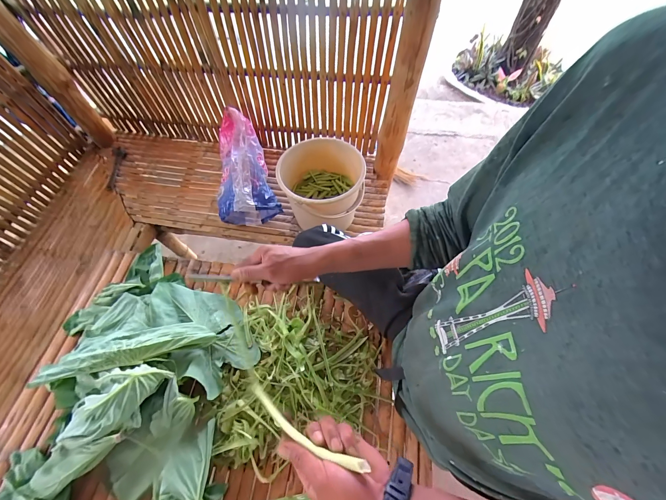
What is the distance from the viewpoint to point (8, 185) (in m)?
1.137

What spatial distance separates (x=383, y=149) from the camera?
4.029 feet

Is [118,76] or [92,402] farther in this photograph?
[118,76]

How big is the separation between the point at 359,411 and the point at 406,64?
105.3cm

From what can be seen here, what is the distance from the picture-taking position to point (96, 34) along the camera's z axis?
109.1cm

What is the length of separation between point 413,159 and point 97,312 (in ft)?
6.363

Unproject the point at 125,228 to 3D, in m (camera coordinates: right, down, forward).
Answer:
(-0.896, -0.090, 1.232)

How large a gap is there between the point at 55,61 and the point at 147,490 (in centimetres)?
159.6

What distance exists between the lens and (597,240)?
7.37 inches

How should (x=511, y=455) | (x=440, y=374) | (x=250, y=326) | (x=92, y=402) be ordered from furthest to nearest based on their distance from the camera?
1. (x=250, y=326)
2. (x=92, y=402)
3. (x=440, y=374)
4. (x=511, y=455)

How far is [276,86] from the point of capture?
117.0 centimetres

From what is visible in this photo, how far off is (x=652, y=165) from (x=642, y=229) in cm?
4.0

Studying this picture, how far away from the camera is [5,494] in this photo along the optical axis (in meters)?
0.526

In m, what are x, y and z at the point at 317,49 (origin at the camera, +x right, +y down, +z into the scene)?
(-0.059, -0.776, 1.105)

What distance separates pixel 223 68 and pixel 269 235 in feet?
2.304

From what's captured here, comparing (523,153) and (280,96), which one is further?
(280,96)

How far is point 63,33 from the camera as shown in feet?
3.625

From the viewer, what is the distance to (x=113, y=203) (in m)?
1.279

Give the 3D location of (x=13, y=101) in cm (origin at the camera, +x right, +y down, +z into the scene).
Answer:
(-127.3, -59.0, 113.5)

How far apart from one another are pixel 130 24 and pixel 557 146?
144.2 cm

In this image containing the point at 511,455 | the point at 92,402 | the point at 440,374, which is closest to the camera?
the point at 511,455

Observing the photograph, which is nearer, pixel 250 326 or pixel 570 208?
pixel 570 208

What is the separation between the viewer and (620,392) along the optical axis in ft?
0.531
